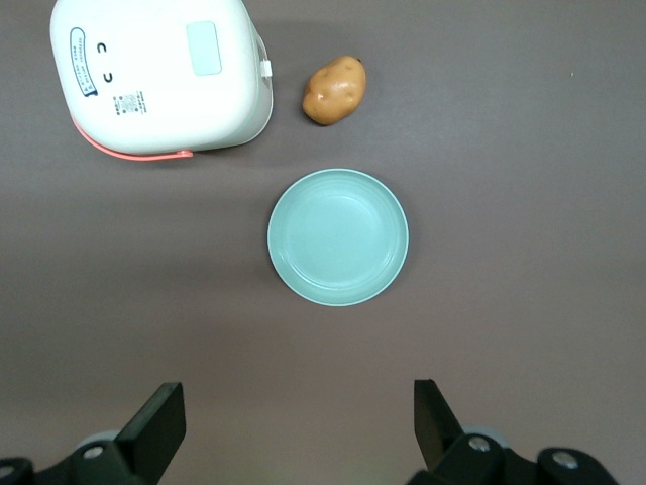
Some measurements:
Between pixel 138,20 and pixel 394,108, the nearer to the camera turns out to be pixel 138,20.
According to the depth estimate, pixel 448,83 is 53 cm from the camera.
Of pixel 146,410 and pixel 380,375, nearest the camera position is pixel 146,410.
